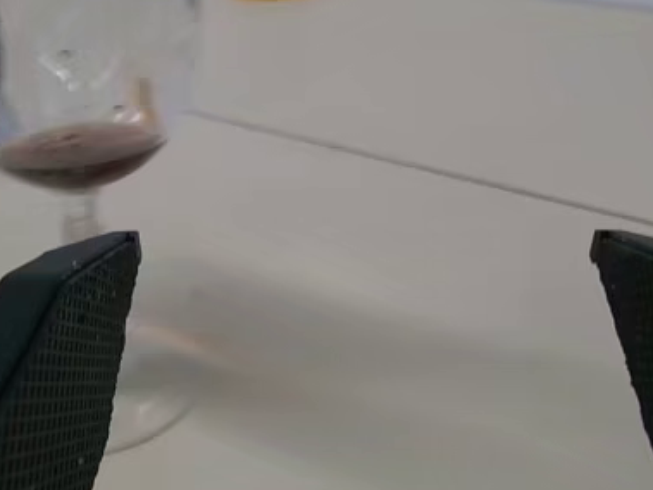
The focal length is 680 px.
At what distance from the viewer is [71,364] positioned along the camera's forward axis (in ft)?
0.246

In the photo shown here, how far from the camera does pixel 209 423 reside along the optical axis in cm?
21.5

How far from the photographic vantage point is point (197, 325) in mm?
251

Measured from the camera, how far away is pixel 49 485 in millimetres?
70

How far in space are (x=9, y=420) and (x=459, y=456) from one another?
0.538ft

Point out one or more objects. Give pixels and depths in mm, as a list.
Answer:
- little amber-brown drink (76, 152): 164 mm

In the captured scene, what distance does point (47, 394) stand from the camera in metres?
0.069

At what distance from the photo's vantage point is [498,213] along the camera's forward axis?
1.041 ft

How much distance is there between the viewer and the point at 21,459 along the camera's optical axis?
64 mm

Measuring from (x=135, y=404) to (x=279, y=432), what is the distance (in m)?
0.048

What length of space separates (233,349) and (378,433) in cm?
6.0

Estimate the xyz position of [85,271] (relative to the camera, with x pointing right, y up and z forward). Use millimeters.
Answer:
(-29, -3, 80)

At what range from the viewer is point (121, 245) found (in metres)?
0.095

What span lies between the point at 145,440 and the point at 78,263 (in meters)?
0.143

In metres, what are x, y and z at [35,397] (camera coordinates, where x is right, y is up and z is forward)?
(-0.028, -0.015, 0.066)
